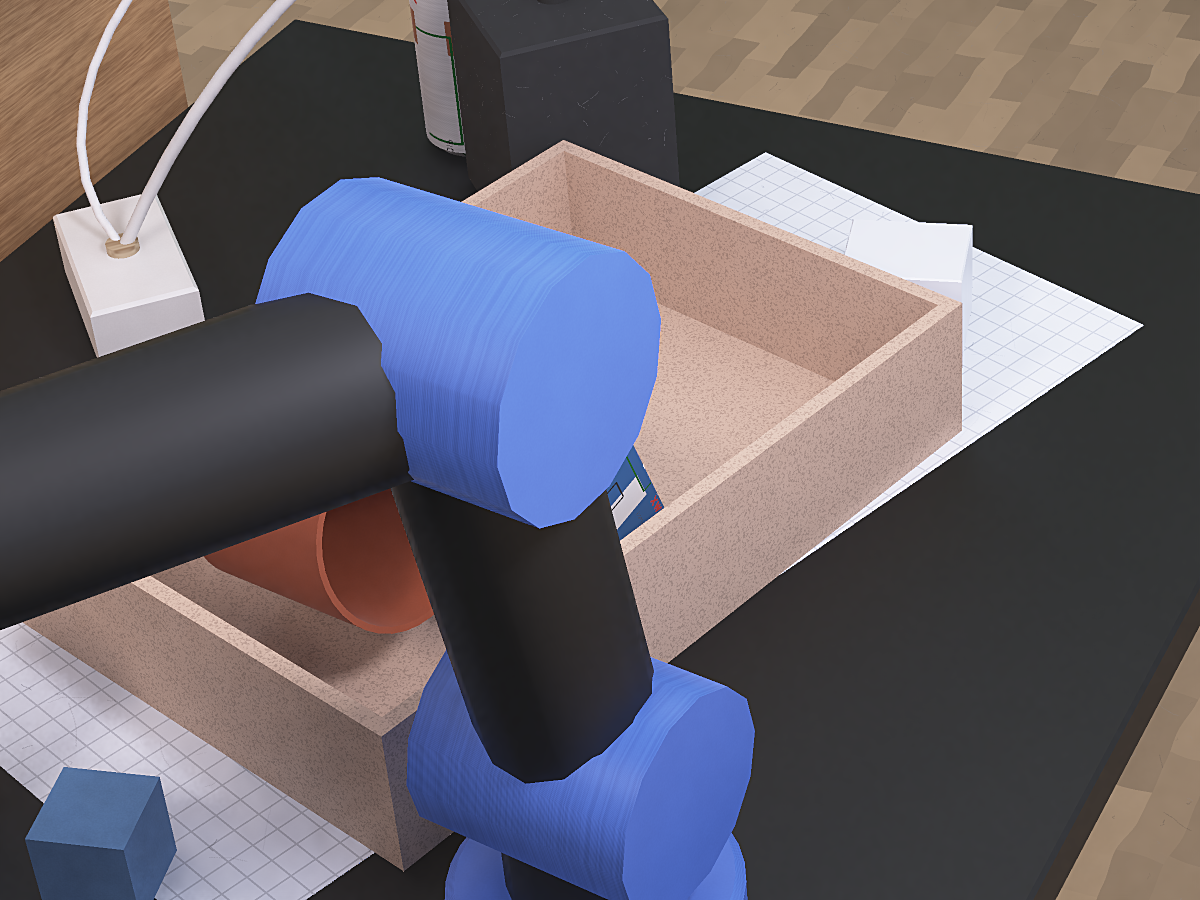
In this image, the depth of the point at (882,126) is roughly 2.78 m.
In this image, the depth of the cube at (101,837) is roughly 1.09 m.
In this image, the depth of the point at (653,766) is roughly 0.97 m.
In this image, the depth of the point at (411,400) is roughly 0.83 m.
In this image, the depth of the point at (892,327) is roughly 1.32 m.
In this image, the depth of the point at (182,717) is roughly 1.20 m.
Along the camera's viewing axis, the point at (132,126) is 1.79 m out.
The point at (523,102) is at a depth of 1.43 m.
